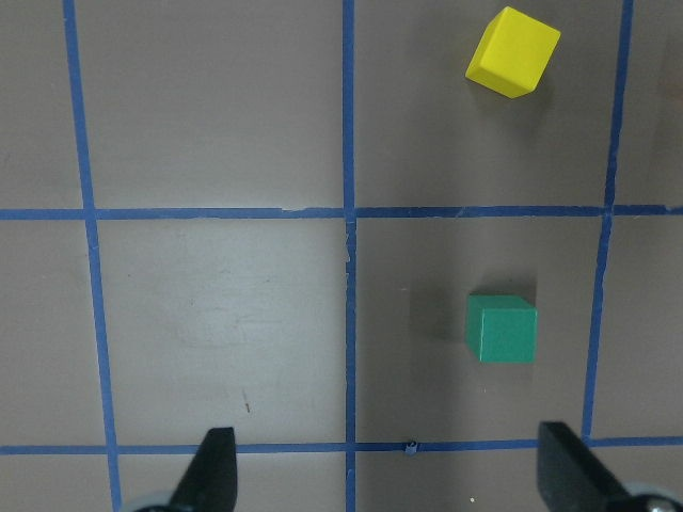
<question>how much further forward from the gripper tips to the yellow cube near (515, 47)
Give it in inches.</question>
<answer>Estimated 9.8 inches.</answer>
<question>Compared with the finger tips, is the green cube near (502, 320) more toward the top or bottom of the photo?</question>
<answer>The green cube near (502, 320) is closer to the top edge than the finger tips.</answer>
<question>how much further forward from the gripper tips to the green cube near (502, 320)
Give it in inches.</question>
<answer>Estimated 10.5 inches.</answer>
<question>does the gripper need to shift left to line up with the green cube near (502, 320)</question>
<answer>no</answer>
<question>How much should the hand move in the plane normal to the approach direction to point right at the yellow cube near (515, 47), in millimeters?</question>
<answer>Go 119 millimeters to the right and 195 millimeters up.</answer>
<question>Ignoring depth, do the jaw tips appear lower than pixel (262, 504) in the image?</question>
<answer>No.</answer>
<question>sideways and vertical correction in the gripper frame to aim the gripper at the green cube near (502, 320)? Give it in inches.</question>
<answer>The alignment correction needed for the green cube near (502, 320) in the tool frame is 4.8 inches to the right and 1.1 inches down.</answer>
